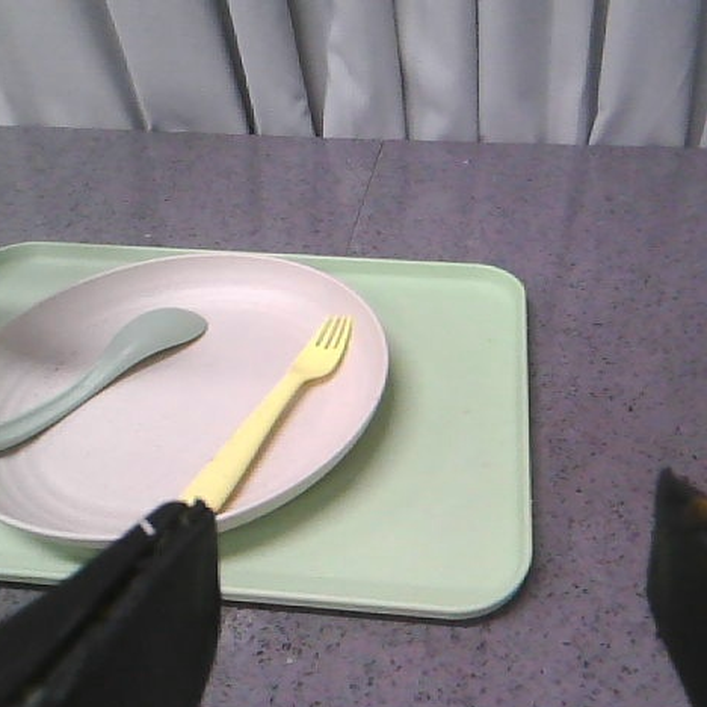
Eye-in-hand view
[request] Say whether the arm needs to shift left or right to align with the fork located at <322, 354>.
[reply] Left
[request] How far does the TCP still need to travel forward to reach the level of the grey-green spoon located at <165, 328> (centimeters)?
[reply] 32.1 cm
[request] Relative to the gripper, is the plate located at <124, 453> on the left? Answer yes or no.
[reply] Yes
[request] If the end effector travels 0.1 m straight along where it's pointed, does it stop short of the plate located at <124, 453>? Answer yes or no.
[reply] Yes
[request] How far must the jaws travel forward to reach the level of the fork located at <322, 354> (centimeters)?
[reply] 30.7 cm
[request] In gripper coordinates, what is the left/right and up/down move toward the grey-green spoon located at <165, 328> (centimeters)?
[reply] Left by 15.3 cm / down by 7.6 cm
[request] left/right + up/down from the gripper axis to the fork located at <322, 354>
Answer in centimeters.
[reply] Left by 5.9 cm / down by 8.7 cm
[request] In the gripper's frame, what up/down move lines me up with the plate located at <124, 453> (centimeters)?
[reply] Down by 11.6 cm
